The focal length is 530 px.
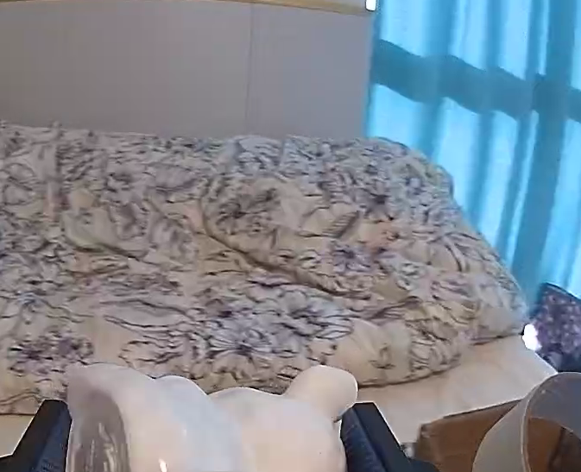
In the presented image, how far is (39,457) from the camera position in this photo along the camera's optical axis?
0.267 ft

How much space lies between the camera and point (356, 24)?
137.8 centimetres

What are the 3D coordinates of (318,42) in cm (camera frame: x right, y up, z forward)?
(8.6, 51.8, 136.9)

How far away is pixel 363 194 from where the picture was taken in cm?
94.9

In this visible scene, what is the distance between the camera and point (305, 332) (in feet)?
2.358

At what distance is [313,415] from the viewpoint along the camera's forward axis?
107 mm

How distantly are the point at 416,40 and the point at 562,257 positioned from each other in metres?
1.121

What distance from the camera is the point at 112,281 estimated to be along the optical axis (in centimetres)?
79.4

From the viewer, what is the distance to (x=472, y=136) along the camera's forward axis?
1.640 metres

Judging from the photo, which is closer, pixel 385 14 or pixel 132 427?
pixel 132 427

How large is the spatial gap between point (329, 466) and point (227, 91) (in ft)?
4.355

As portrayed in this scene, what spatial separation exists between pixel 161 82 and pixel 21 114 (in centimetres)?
36.8

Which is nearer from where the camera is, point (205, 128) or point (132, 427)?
point (132, 427)

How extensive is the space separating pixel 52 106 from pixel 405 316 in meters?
0.998

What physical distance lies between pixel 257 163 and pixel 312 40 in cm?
55.2

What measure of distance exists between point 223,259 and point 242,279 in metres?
0.077

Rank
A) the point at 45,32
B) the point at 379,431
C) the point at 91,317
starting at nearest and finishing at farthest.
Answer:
the point at 379,431 < the point at 91,317 < the point at 45,32

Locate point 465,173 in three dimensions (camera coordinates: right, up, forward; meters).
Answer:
(0.579, 0.207, 1.680)

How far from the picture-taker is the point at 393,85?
5.052ft

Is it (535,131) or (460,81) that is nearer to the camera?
(460,81)

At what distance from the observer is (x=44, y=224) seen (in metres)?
0.903

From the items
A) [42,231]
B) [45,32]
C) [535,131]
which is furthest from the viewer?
[535,131]

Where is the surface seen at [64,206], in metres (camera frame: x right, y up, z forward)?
(-0.418, 0.059, 0.929)
